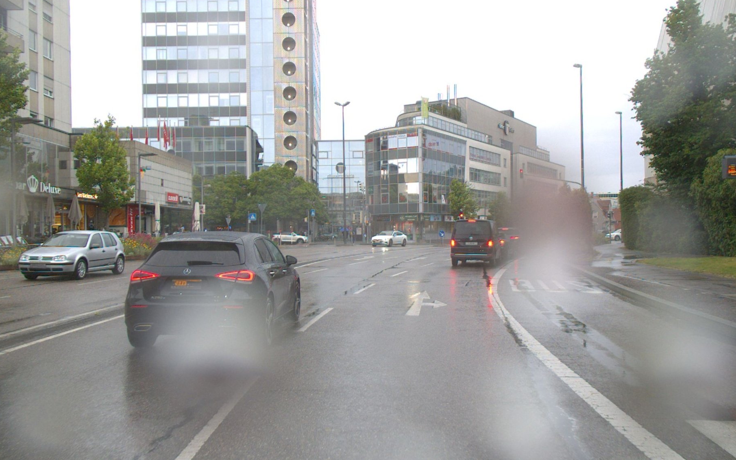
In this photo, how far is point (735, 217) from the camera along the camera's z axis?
2846cm

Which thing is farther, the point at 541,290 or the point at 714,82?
the point at 714,82

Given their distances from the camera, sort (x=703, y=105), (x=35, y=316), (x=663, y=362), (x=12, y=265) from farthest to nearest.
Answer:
(x=703, y=105), (x=12, y=265), (x=35, y=316), (x=663, y=362)

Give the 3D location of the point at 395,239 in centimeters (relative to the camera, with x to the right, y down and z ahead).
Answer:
(250, 87, 6060)

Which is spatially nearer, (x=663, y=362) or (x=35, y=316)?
(x=663, y=362)

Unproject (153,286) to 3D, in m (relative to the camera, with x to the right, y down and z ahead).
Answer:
(-2.41, 0.60, 7.36)

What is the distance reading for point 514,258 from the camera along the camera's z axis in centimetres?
3063

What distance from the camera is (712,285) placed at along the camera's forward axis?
15730 mm

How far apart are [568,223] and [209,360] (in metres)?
29.4

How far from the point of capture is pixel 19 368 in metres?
7.02

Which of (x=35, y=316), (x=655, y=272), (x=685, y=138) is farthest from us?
(x=685, y=138)

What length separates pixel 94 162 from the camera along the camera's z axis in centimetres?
4342

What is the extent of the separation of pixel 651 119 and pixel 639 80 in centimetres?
305

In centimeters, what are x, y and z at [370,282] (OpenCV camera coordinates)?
(6, 135, 1791)

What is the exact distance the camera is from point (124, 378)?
717 cm

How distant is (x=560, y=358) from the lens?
7.50 m

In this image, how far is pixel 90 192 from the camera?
43429 mm

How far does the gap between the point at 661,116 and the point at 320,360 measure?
28112mm

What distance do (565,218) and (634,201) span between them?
11.5 metres

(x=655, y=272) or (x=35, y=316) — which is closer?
(x=35, y=316)

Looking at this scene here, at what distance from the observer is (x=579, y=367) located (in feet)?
23.5

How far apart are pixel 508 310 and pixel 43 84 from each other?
51.6 meters

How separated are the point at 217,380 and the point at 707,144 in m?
29.3
